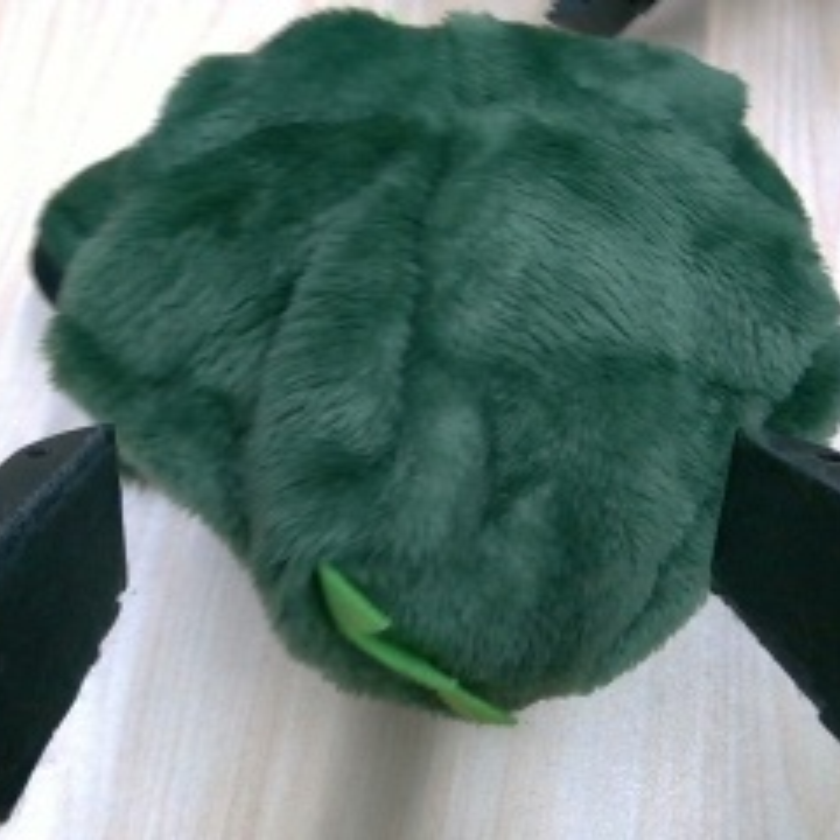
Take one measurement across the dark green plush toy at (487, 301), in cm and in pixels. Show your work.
True size ≈ 12.9 cm
Edge pixels: (221, 535), (739, 81)
Apparent size = √((739 − 221)² + (535 − 81)²) = 689 px
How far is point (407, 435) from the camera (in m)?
0.12
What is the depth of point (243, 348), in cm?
13.0
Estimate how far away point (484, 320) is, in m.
0.12
